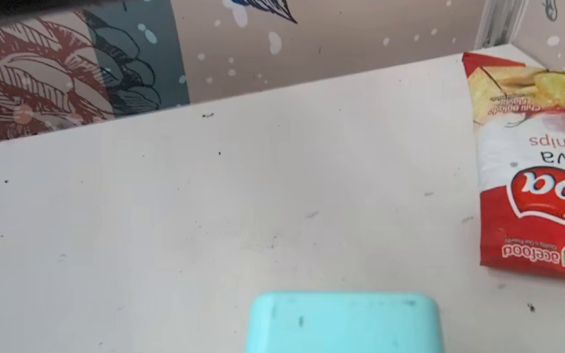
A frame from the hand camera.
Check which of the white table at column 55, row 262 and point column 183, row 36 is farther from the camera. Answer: Looks like point column 183, row 36.
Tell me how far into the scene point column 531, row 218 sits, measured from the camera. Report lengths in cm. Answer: Around 31.5 centimetres.
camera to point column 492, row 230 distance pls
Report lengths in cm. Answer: About 32.0 centimetres from the camera.
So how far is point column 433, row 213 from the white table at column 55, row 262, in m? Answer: Roughly 0.293 metres.
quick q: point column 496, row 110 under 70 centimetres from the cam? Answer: yes
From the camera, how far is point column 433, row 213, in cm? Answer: The camera is 36.7 centimetres from point column 433, row 213.
